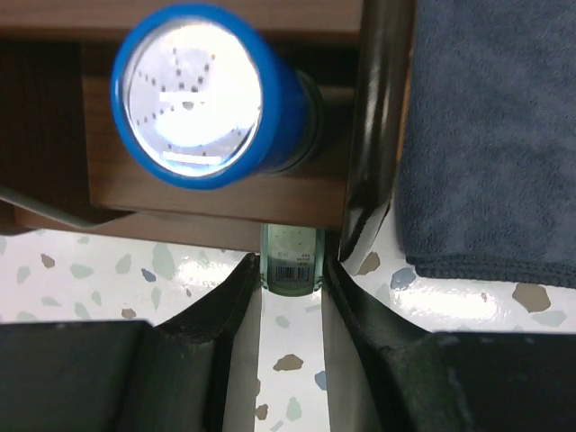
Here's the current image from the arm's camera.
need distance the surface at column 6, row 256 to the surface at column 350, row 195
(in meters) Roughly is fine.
0.27
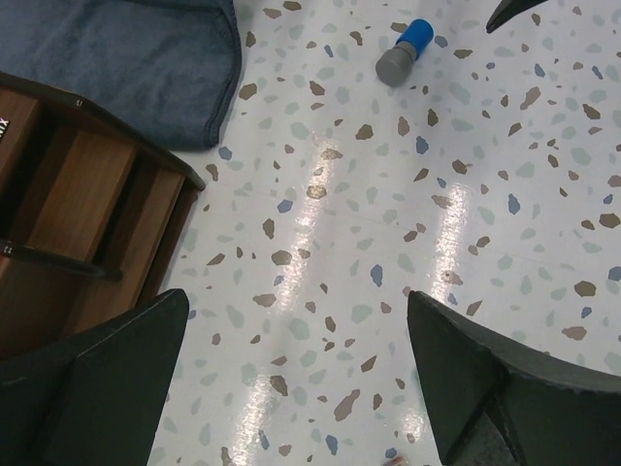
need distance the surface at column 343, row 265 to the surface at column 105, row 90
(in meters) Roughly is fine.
0.30
